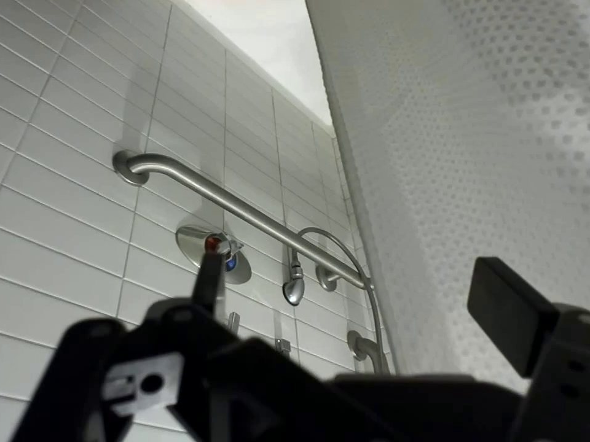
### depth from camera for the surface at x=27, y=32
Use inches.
From where the picture was taken, the surface at x=27, y=32 is about 33.8 inches away.

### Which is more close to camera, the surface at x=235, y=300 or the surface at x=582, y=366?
Out of the surface at x=235, y=300 and the surface at x=582, y=366, closest to the camera is the surface at x=582, y=366.

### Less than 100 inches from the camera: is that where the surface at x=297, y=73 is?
Yes

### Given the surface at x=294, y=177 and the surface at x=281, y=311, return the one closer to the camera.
When the surface at x=294, y=177 and the surface at x=281, y=311 are compared by distance to the camera, the closer is the surface at x=281, y=311.

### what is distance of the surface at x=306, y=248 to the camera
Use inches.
The distance between the lens and the surface at x=306, y=248 is 45.3 inches.

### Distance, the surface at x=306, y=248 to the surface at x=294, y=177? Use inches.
The surface at x=306, y=248 and the surface at x=294, y=177 are 14.2 inches apart.

